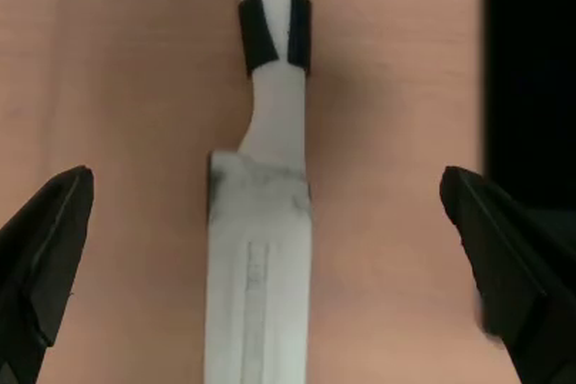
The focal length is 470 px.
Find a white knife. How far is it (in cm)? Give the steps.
Pixel: (258, 283)
Endpoints: (209, 183), (307, 186)
Span in pixels = sqrt((307 - 209)^2 + (186 - 183)^2) = 98 px
Real span ≈ 4.4 cm
Depth = focal length * real span / span in pixels = 470 * 4.4 / 98 = 21.1 cm
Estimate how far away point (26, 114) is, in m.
0.226
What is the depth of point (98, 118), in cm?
22.7
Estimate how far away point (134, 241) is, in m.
0.219
